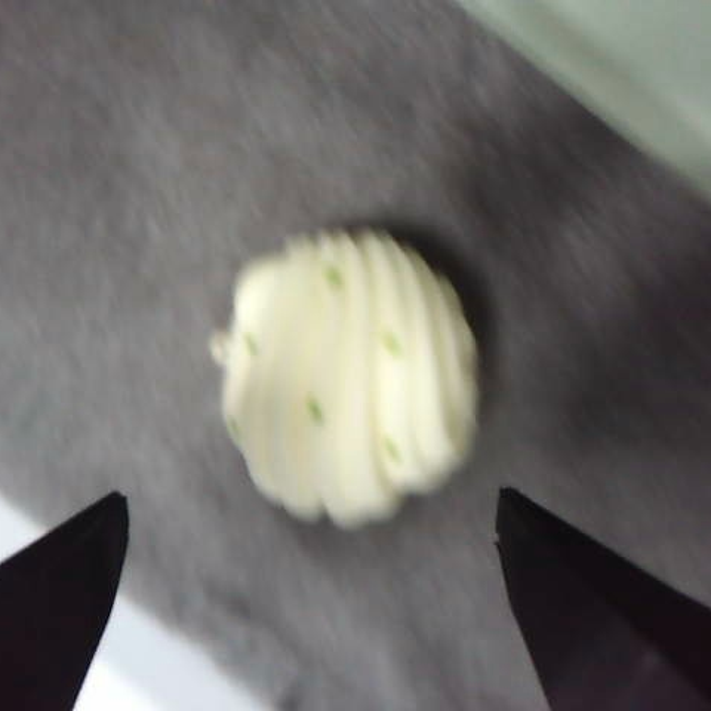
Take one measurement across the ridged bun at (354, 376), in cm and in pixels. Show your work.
True size ≈ 5.3 cm
Edge pixels: (221, 403), (476, 352)
Size in pixels = √((476 - 221)² + (403 - 352)²) = 260 px
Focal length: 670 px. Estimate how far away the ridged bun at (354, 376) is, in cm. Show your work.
Distance from the camera = focal length × true size / size in pixels = 670 × 5.3 / 260 = 13.7 cm
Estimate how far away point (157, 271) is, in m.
0.156
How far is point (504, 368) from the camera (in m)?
0.150
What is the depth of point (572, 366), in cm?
14.8
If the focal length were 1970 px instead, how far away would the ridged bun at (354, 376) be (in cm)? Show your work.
Distance from the camera = focal length × true size / size in pixels = 1970 × 5.3 / 260 = 40.2 cm
